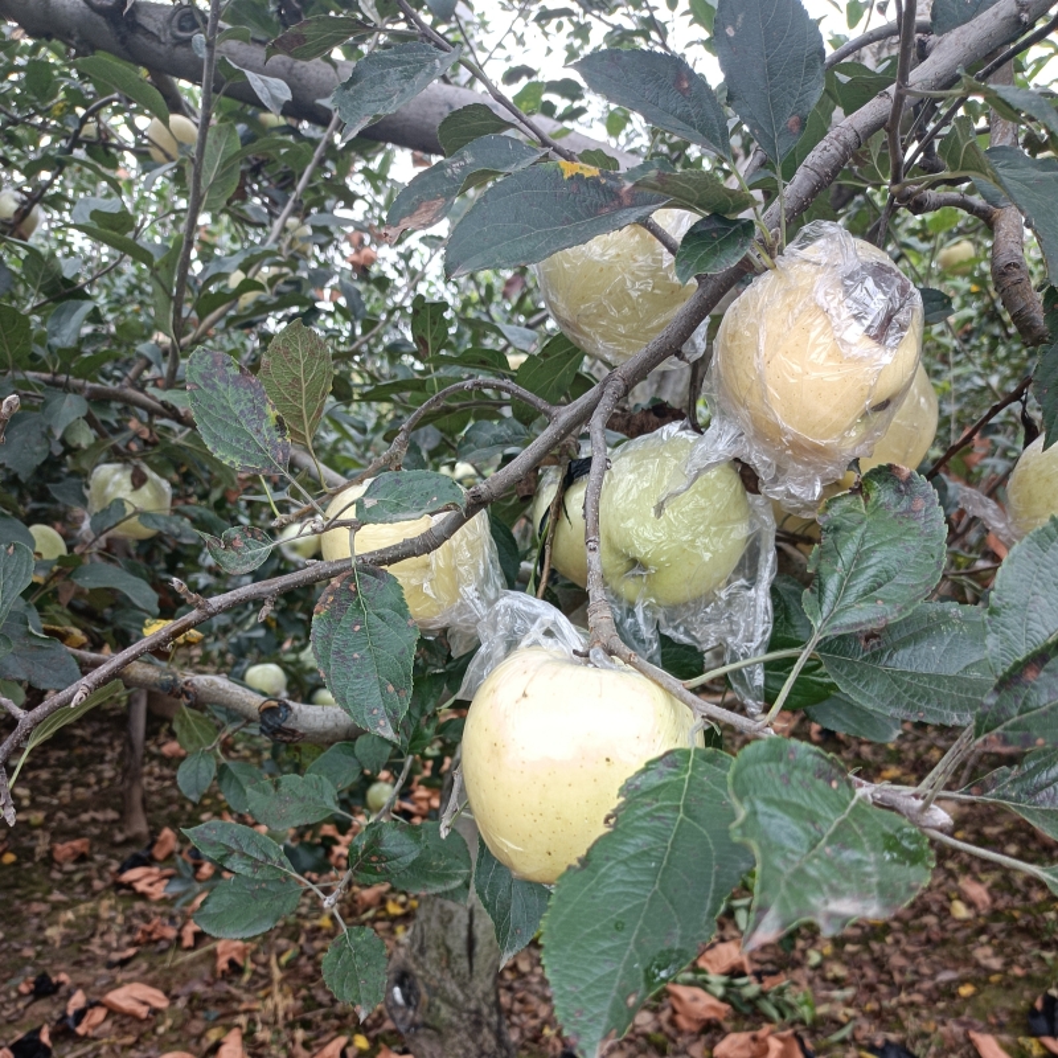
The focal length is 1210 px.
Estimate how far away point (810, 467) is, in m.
0.530
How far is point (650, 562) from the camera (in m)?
0.578
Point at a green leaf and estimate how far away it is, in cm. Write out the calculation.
Position in the image: (820, 844)
Edges: (735, 759), (889, 915)
Size in the image = sqrt((889 - 735)^2 + (915 - 759)^2) = 219 px
True size ≈ 6.3 cm
Distance from the camera = focal length * true size / size in the image = 1210 * 6.3 / 219 = 34.8 cm
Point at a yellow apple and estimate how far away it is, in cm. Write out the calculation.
Position in the image: (558, 753)
Edges: (487, 843), (627, 668)
Size in the image = sqrt((627 - 487)^2 + (843 - 668)^2) = 224 px
True size ≈ 8.3 cm
Distance from the camera = focal length * true size / size in the image = 1210 * 8.3 / 224 = 44.8 cm
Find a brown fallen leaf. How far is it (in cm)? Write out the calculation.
Position in the image: (135, 1000)
Edges: (103, 1000), (168, 1000)
Size in the image = 168 - 103 = 65 px
True size ≈ 6.9 cm
Distance from the camera = focal length * true size / size in the image = 1210 * 6.9 / 65 = 128.4 cm
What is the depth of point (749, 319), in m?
0.518
